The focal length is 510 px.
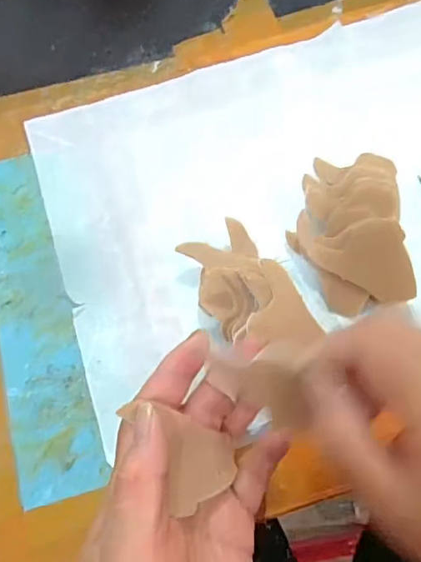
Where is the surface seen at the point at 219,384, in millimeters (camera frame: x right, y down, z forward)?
(5, 52, 254)

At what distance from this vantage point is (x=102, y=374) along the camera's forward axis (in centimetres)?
33.2

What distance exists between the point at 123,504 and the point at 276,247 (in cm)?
20.2

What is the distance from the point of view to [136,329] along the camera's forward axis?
342mm

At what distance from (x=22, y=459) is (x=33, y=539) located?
0.156 feet

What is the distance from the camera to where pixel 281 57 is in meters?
0.405

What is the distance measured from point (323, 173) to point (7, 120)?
0.797ft

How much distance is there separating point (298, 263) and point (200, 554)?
190 mm

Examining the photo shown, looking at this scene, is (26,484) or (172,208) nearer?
(26,484)

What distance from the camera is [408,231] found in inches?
13.44

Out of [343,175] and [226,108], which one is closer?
[343,175]

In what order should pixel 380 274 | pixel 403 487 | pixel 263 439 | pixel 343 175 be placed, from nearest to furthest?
1. pixel 403 487
2. pixel 263 439
3. pixel 380 274
4. pixel 343 175

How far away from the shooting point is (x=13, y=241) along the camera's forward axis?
37.6cm

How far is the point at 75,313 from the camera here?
0.348 meters

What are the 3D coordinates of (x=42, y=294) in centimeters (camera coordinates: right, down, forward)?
(-11.4, 1.0, 35.8)

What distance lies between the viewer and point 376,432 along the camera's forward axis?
0.635 feet

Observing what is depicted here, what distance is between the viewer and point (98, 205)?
14.91 inches

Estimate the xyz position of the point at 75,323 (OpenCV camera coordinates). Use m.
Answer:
(-0.089, 0.029, 0.347)

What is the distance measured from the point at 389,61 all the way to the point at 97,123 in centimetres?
22.8

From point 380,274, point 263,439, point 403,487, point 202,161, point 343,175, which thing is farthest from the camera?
point 202,161

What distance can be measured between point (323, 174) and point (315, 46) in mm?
115

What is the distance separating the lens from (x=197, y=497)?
236 millimetres

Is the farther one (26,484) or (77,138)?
(77,138)
